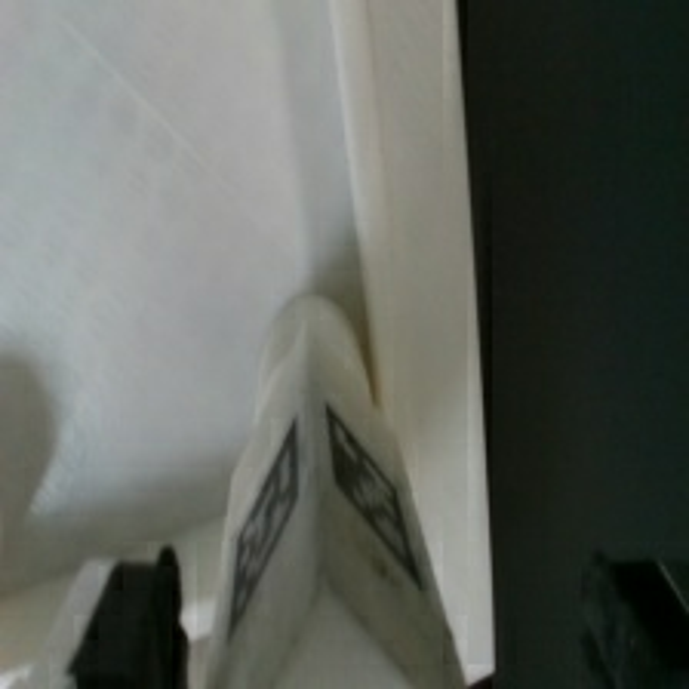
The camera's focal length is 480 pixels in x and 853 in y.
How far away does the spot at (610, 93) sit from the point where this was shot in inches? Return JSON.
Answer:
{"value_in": 6}
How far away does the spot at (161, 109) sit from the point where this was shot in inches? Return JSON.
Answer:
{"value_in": 5}
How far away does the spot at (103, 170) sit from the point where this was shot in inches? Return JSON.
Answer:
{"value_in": 5}
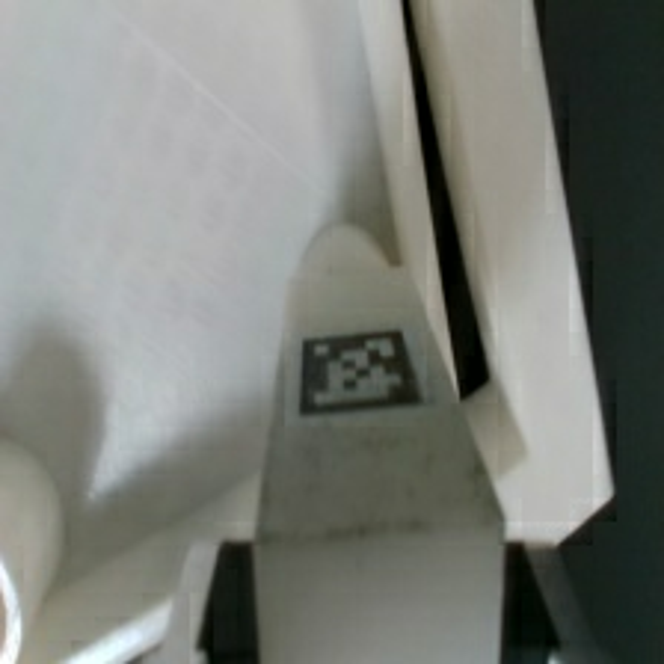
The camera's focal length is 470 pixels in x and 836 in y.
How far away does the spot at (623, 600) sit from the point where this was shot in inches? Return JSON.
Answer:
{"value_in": 7}
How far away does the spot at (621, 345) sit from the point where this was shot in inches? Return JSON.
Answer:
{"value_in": 6}
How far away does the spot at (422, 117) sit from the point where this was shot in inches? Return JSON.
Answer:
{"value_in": 5}
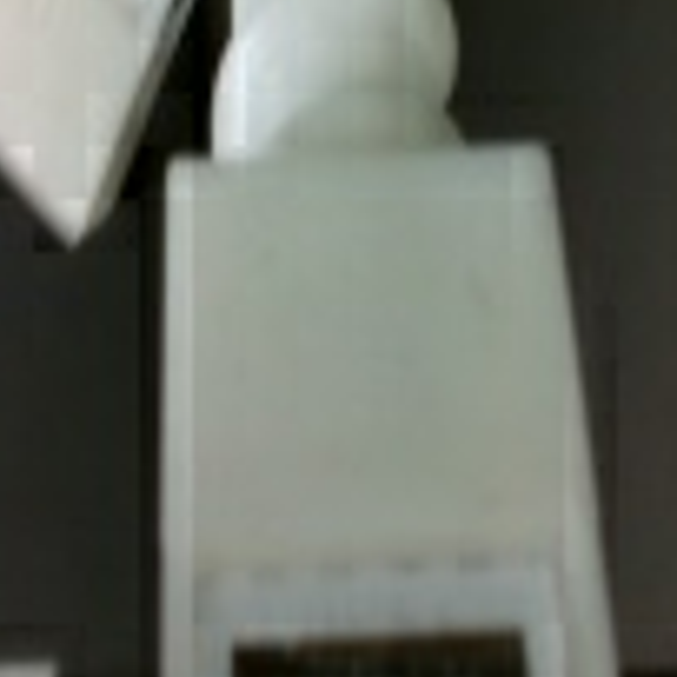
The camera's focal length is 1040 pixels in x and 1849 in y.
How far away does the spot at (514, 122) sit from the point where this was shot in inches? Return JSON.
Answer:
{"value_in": 6}
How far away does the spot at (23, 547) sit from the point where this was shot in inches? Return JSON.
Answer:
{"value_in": 6}
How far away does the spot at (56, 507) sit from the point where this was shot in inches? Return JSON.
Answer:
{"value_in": 6}
